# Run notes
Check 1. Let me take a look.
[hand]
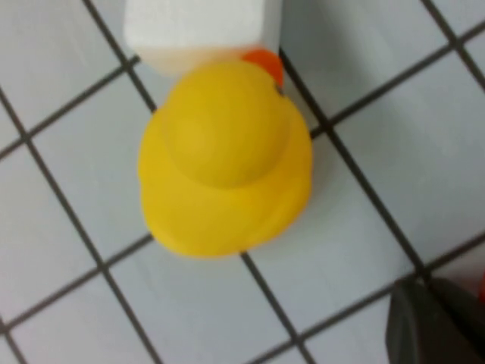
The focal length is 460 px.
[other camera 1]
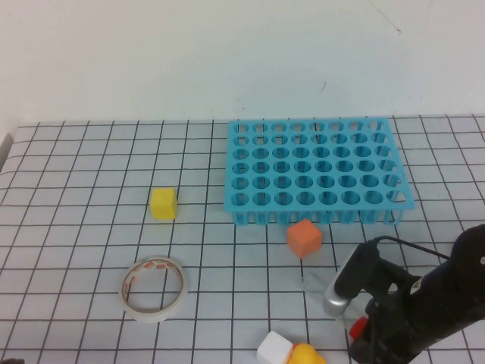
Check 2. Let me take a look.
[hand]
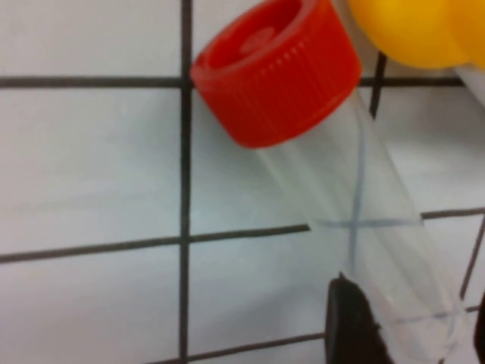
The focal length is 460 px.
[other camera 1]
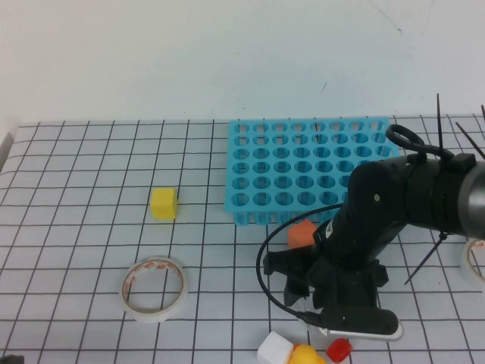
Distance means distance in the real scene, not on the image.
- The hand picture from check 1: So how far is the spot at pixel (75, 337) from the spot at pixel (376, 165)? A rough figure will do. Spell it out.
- Eleven centimetres.
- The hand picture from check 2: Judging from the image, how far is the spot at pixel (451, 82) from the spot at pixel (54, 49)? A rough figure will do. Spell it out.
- Eleven centimetres.
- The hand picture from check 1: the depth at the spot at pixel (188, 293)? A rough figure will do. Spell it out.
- Fifteen centimetres.
